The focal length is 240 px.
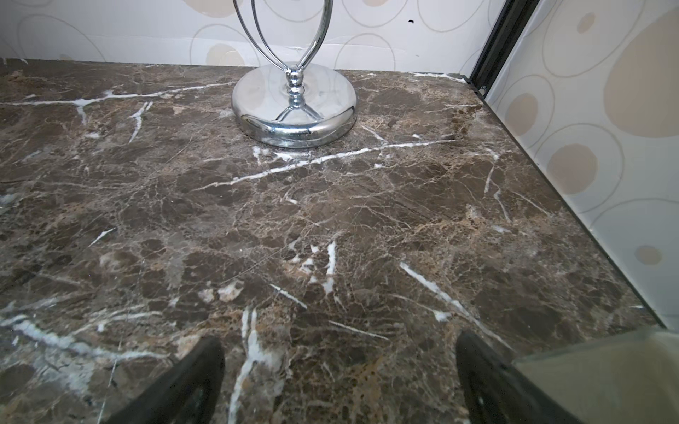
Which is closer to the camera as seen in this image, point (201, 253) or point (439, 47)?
point (201, 253)

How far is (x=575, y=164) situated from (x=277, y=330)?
375 mm

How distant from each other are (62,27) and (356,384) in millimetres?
542

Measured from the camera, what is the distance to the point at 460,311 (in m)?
0.164

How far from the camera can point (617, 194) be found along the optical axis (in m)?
0.249

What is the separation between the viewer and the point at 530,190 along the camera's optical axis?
0.238 meters

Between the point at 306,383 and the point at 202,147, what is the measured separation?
21.7cm

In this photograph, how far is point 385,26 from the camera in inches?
14.21

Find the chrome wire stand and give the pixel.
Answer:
(294, 106)

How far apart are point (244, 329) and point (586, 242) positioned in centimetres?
28.3

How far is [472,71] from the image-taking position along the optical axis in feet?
1.357

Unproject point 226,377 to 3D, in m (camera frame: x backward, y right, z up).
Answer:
(-0.134, -0.063, -0.088)

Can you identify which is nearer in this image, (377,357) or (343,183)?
(377,357)

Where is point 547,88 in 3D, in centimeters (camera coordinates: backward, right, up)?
(-31.8, 28.1, 15.3)

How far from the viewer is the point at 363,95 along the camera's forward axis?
0.319 meters

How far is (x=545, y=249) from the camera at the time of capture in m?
0.199

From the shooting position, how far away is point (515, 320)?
163 millimetres

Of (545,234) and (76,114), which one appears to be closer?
(545,234)
